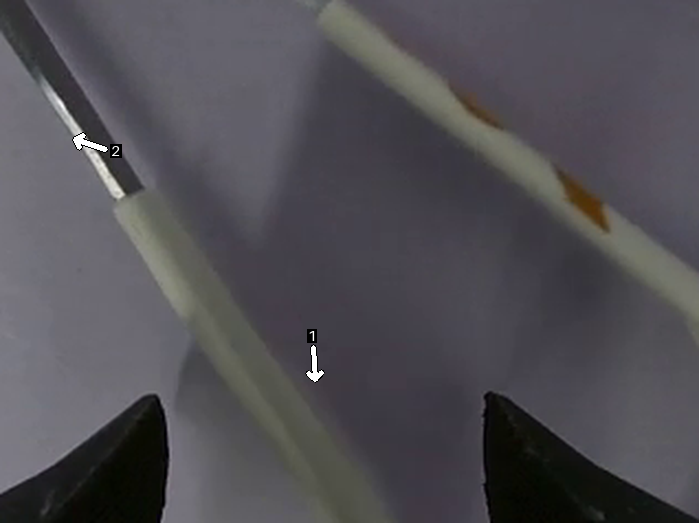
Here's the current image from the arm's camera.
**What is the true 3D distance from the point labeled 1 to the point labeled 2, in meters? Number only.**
0.060

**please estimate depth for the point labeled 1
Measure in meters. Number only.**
0.157

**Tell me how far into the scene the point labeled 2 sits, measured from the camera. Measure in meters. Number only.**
0.146

